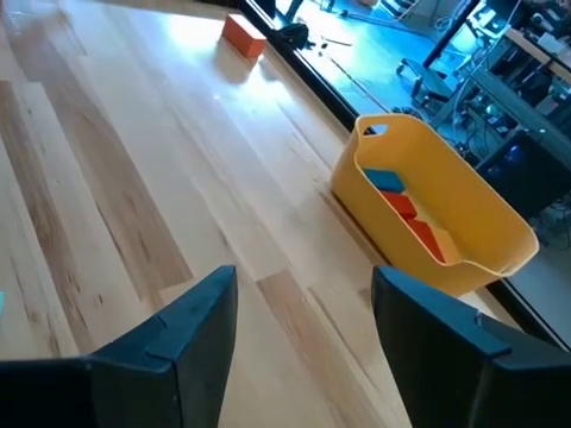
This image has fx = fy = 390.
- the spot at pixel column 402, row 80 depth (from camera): 351.0 cm
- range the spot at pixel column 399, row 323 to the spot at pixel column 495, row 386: 3.1 cm
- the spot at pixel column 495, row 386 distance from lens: 5.7 cm
